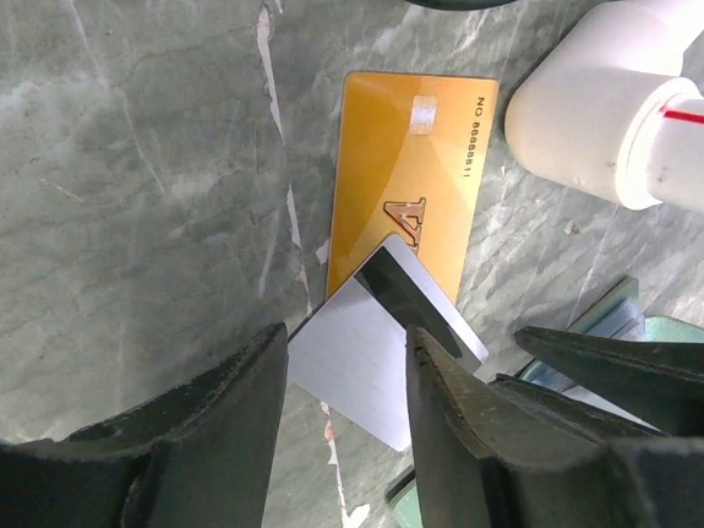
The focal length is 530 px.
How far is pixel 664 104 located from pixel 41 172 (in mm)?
138

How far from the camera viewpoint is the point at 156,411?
86 mm

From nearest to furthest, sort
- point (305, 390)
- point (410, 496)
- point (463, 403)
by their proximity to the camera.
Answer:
point (463, 403) < point (305, 390) < point (410, 496)

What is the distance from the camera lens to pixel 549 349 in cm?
20.1

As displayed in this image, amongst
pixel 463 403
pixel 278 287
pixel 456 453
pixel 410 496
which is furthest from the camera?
pixel 410 496

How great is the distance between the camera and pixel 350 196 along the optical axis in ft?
0.478

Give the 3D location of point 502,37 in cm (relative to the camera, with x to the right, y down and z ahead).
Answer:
(4.3, -6.5, 15.1)

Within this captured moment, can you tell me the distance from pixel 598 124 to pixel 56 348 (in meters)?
0.142

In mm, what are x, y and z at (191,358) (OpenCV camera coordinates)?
(-42, 25, 140)

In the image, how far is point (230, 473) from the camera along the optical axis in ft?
0.283

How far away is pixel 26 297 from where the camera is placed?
11.2cm

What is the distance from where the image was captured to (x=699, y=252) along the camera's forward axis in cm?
28.7

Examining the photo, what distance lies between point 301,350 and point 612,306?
0.539ft

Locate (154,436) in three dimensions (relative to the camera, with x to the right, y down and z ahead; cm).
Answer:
(-2.8, 2.4, 7.4)

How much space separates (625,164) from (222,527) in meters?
0.120

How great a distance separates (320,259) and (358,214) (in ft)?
0.054

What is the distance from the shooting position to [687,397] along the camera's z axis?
6.81 inches

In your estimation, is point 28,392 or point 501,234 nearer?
point 28,392

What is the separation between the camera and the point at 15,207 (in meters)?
0.104

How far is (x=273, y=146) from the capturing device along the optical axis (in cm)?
12.8

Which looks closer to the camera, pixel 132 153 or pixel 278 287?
pixel 132 153

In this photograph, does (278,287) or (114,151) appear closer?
(114,151)
